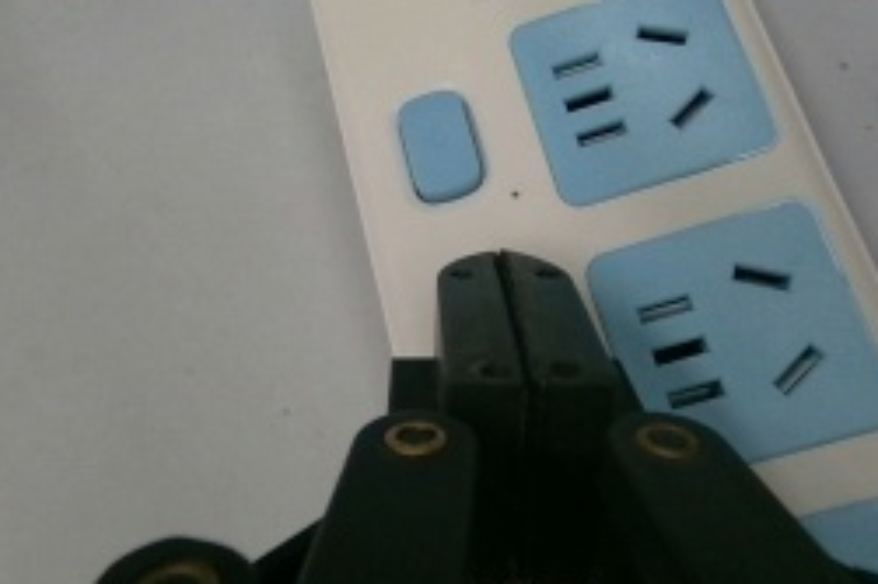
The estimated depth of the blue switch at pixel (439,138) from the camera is 0.124m.
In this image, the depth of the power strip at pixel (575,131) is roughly 0.120m.
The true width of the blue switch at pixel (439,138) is 0.011m.
